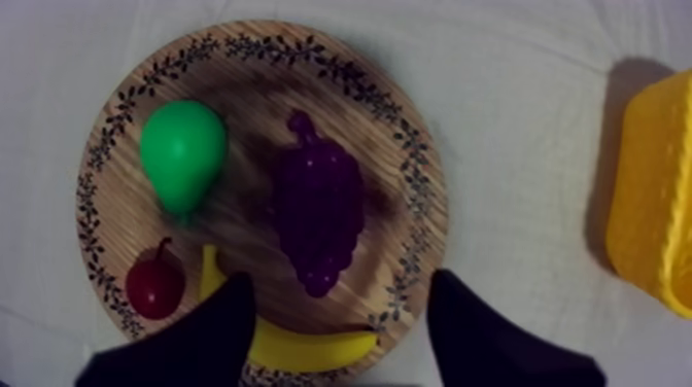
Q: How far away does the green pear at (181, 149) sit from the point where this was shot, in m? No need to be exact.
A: 0.24 metres
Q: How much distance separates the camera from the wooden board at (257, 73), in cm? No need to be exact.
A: 28 centimetres
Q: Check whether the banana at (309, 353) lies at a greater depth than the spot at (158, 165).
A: yep
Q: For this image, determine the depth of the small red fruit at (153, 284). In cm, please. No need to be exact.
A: 26 centimetres
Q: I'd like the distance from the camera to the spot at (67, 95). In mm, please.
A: 274 millimetres
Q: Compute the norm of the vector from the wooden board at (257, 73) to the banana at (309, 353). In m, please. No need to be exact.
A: 0.21 metres
